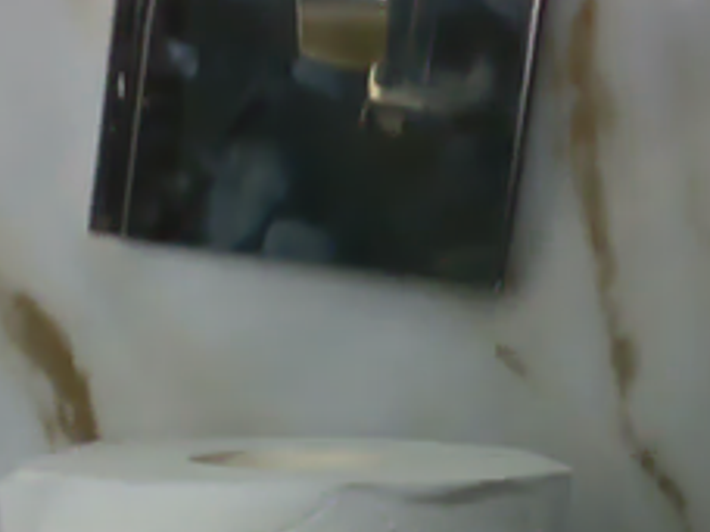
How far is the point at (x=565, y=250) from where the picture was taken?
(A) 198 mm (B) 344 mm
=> B
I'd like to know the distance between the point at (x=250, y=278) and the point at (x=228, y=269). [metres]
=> 0.006 m
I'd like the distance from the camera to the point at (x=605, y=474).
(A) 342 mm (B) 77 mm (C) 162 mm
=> A
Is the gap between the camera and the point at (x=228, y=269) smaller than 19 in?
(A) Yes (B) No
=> A
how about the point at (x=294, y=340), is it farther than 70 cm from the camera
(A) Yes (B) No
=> B
